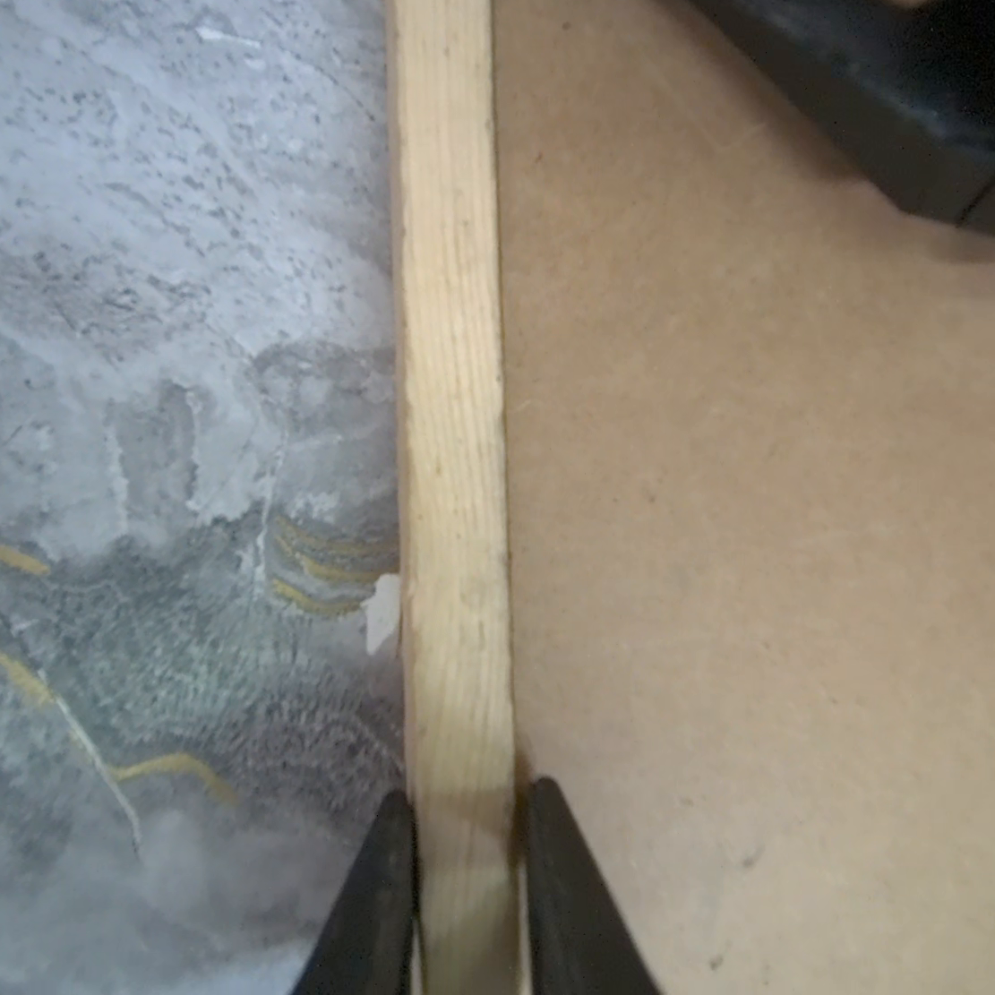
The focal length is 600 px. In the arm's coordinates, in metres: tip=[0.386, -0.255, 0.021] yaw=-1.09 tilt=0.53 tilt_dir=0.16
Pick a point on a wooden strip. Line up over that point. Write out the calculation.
Wooden strip: at (460, 746)
Spot straight below the gripper: (464, 823)
Gap right in the picture ≈ -0.002 m
Gap up in the picture ≈ 0.013 m
Picture right, in the arm's axes = (cos(yaw), sin(yaw)) = (cos(-1.09), sin(-1.09)) = (0.462, -0.887)
Picture up, in the arm's axes = (-sin(yaw), cos(yaw)) = (0.887, 0.462)
Move = gap right · picture right + gap up · picture up = -0.002 · (0.462, -0.887) + 0.013 · (0.887, 0.462) = (0.011, 0.008) m
Goal = tip + move = (0.386, -0.255) + (0.011, 0.008) = (0.397, -0.247) m
Distance to move = √(0.011² + 0.008²) = 0.014 m
Lined up before the move (within 0.02 m)? 0.014 < 0.02, so yes
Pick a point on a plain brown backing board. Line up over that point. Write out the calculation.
Plain brown backing board: at (931, 537)
Spot straight below the gripper: (464, 823)
Gap right in the picture ≈ 0.081 m
Gap up in the picture ≈ 0.041 m
Picture right, in the arm's axes = (cos(yaw), sin(yaw)) = (cos(-1.09), sin(-1.09)) = (0.462, -0.887)
Picture up, in the arm's axes = (-sin(yaw), cos(yaw)) = (0.887, 0.462)
Move = gap right · picture right + gap up · picture up = 0.081 · (0.462, -0.887) + 0.041 · (0.887, 0.462) = (0.074, -0.053) m
Goal = tip + move = (0.386, -0.255) + (0.074, -0.053) = (0.460, -0.308) m
Distance to move = √(0.074² + (-0.053)²) = 0.091 m
Lined up before the move (within 0.02 m)? 0.091 ≥ 0.02, so no
